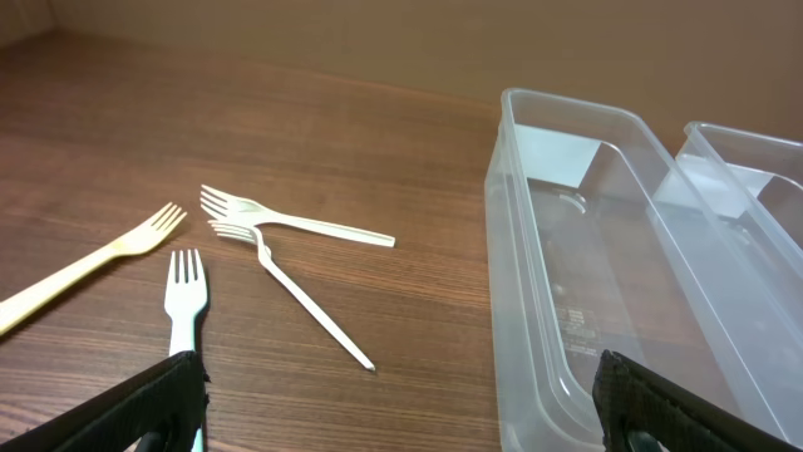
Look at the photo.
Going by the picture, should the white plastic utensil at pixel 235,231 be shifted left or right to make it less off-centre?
Right.
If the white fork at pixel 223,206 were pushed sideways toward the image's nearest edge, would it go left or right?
Left.
